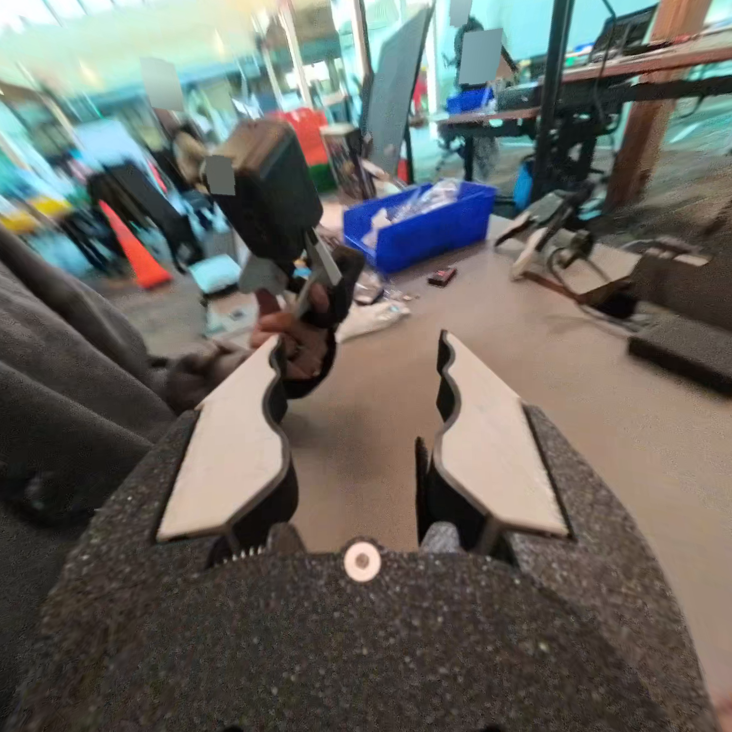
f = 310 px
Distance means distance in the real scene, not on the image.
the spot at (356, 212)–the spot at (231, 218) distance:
23.8 inches
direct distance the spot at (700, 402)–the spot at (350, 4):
217.5 inches
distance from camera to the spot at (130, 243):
113.2 inches
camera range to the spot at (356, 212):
29.7 inches
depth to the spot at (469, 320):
19.3 inches
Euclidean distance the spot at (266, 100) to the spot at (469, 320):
208.9 inches
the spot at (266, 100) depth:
163.8 inches
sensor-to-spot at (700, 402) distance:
12.2 inches
